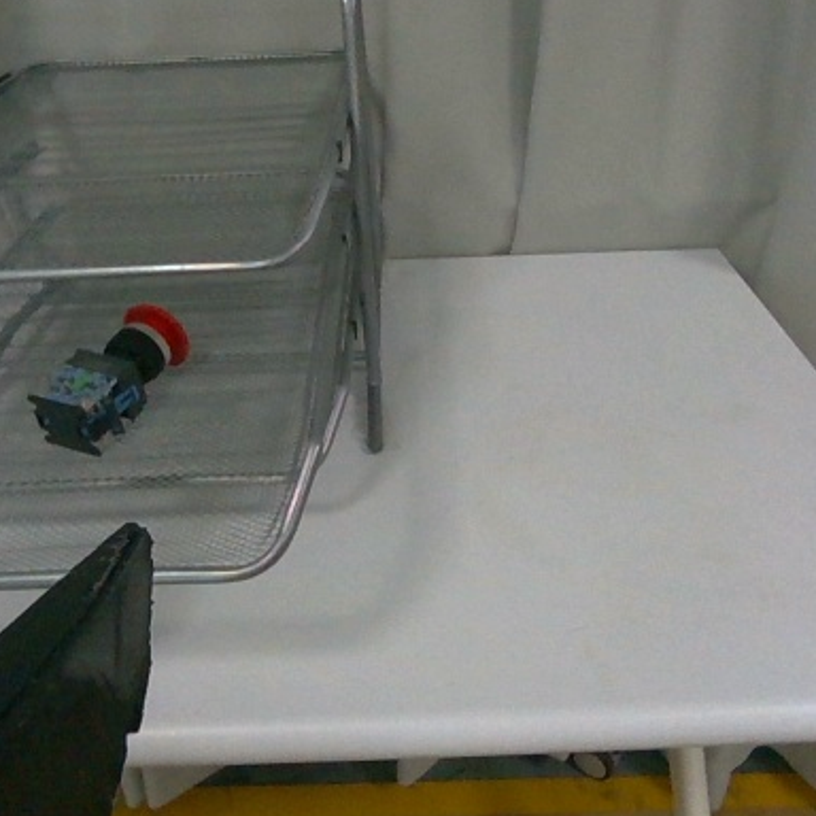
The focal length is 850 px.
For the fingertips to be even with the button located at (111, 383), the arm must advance 34.9 cm.
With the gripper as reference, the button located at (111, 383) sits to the left.
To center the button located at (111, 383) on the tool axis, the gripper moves 18.0 cm left and 20.8 cm down.
